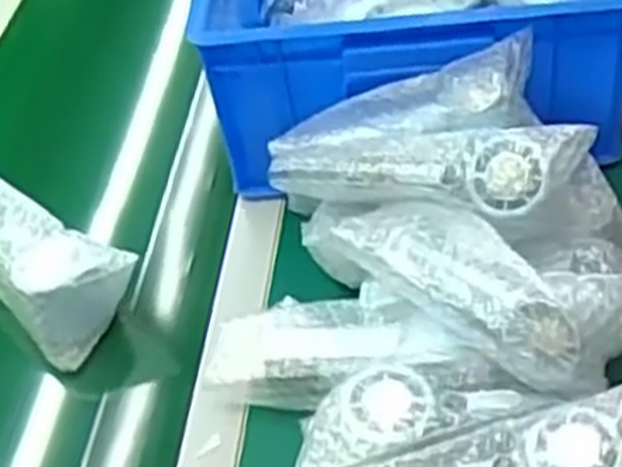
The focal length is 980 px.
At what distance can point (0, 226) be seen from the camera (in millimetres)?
777

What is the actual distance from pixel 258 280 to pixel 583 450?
0.334 metres

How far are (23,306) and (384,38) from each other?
328 millimetres

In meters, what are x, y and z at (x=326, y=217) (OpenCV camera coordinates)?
(0.012, -0.011, 0.717)

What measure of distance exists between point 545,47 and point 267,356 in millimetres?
315

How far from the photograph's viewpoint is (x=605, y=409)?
1.830 ft

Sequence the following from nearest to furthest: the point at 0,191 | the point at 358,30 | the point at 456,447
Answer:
1. the point at 456,447
2. the point at 358,30
3. the point at 0,191

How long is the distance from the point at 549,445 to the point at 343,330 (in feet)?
0.585

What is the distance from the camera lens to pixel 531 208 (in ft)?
2.116

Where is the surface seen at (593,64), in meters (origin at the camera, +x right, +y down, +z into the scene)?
(0.218, -0.131, 0.745)

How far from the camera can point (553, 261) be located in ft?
2.166

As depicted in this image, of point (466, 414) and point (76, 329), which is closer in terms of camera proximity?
point (466, 414)

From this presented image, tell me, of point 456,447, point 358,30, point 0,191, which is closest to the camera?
point 456,447

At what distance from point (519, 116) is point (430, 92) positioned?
67 millimetres

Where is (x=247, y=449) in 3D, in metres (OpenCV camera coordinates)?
(-0.043, 0.149, 0.684)

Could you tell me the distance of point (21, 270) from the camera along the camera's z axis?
748mm

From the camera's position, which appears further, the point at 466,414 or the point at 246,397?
the point at 246,397

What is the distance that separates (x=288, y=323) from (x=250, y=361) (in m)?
0.039

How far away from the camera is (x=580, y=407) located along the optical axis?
56.8cm

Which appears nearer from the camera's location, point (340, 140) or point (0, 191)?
point (340, 140)

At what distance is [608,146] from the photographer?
0.807 m

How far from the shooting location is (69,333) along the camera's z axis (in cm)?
74.7

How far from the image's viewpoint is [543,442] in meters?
0.561
